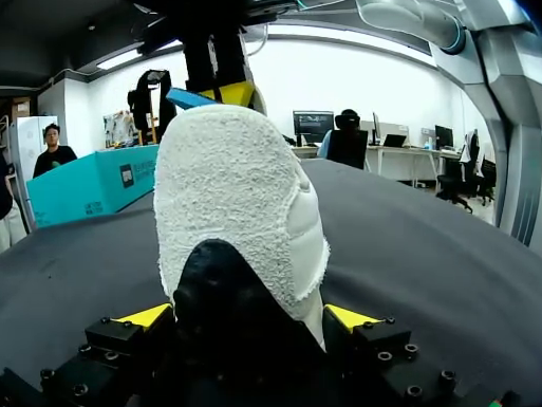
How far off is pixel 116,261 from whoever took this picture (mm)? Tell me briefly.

Pixel 116,261 lies at roughly 199 mm from the camera.

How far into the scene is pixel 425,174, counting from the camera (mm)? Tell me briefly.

The estimated depth of pixel 425,174 from the camera is 3474 mm.

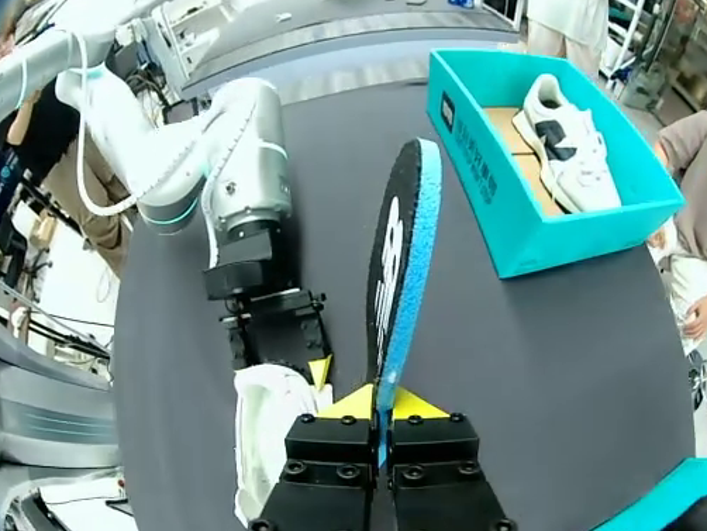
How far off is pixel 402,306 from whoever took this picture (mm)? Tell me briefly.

Pixel 402,306 lies at roughly 78 mm from the camera.

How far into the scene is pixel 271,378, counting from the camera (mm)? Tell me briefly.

The estimated depth of pixel 271,378 from the camera is 245 mm.

